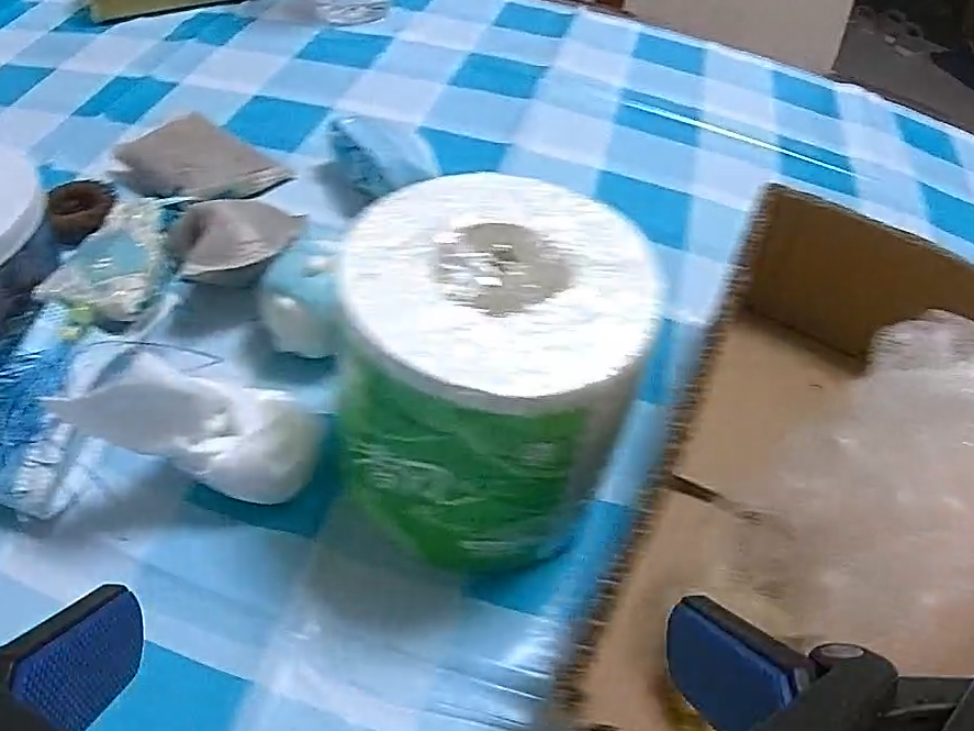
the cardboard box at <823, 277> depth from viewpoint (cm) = 32.0
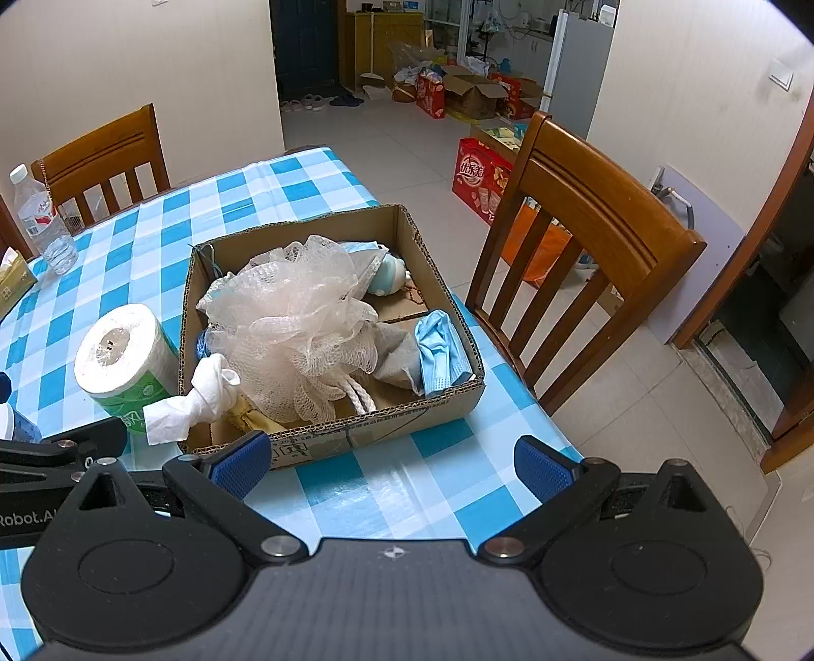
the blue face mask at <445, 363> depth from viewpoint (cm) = 31.5
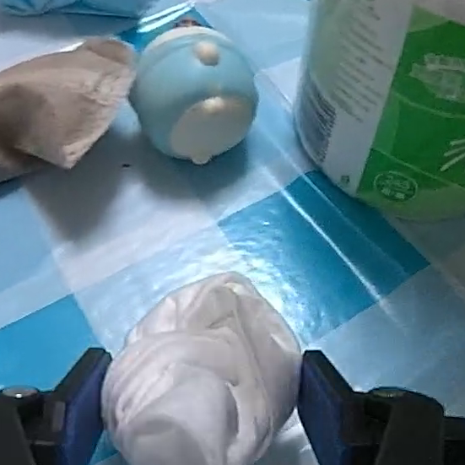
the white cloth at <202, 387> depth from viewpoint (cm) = 11.6
